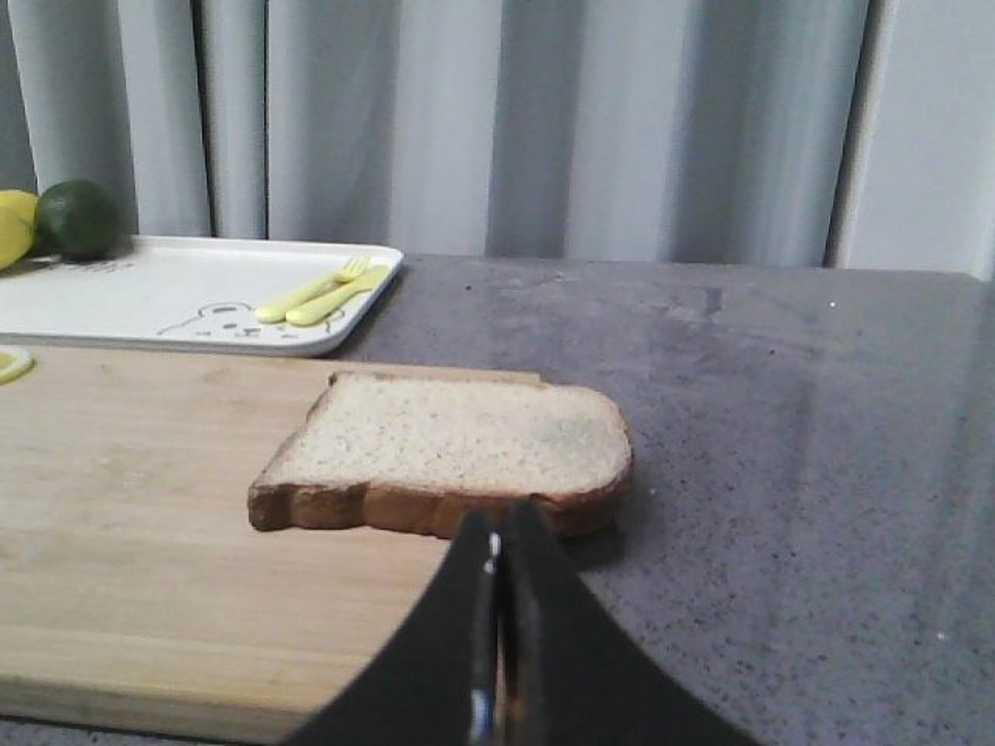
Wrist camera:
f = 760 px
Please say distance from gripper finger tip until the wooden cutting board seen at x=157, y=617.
roughly 163 millimetres
